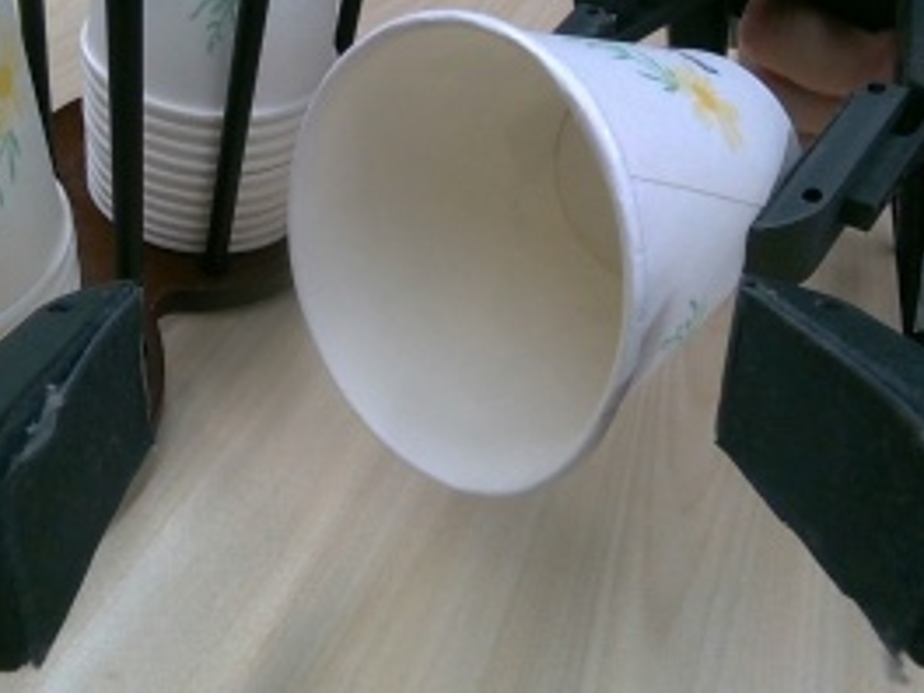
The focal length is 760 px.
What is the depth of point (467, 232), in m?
0.155
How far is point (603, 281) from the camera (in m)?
0.170
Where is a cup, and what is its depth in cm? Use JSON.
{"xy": [537, 173], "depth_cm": 16.3}
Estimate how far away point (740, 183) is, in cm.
12.2
